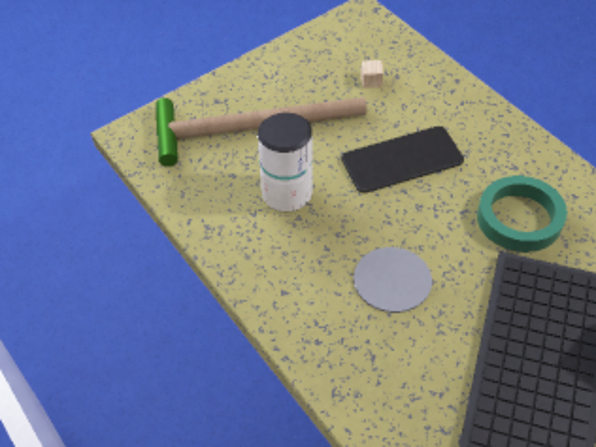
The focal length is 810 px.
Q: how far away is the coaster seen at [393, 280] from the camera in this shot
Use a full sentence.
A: The camera is separated from the coaster seen at [393, 280] by 39.0 in.
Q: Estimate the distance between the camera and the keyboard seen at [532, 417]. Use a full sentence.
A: As far as I can tell, the keyboard seen at [532, 417] is 34.3 in from the camera.
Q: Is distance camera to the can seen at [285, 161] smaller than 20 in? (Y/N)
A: N
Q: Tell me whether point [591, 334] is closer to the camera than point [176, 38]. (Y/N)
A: Y
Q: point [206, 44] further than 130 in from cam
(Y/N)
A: N
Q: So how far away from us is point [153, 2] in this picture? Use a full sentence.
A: Measured from the camera, point [153, 2] is 92.3 in away.
